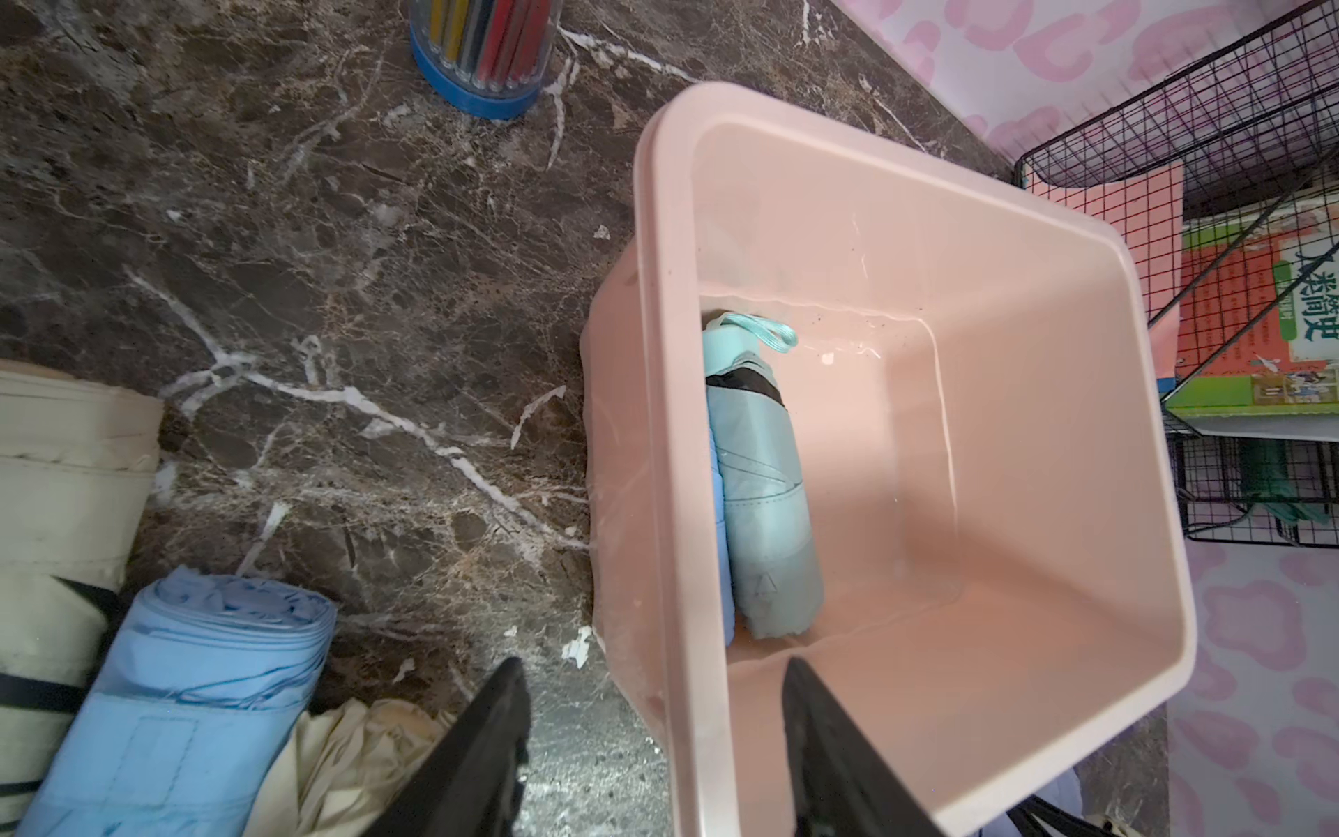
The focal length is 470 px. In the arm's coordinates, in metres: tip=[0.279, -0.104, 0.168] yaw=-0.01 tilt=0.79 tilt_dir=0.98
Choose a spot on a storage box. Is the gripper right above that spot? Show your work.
Storage box: pixel (1015, 363)
Spot straight below the gripper: (500, 578)
Error right in the image ≈ 0.277 m
Error up in the image ≈ 0.110 m
Image right, in the arm's axes = (cos(yaw), sin(yaw)) = (cos(-0.01), sin(-0.01)) = (1.000, -0.010)
Image up, in the arm's axes = (-sin(yaw), cos(yaw)) = (0.010, 1.000)
Move = error right × image right + error up × image up = 0.277 × (1.000, -0.010) + 0.110 × (0.010, 1.000) = (0.278, 0.107) m
New position = tip + move = (0.279, -0.104) + (0.278, 0.107) = (0.557, 0.003) m
Distance to move = √(0.278² + 0.107²) = 0.298 m
Lined up (within 0.02 m)? 0.298 ≥ 0.02, so no
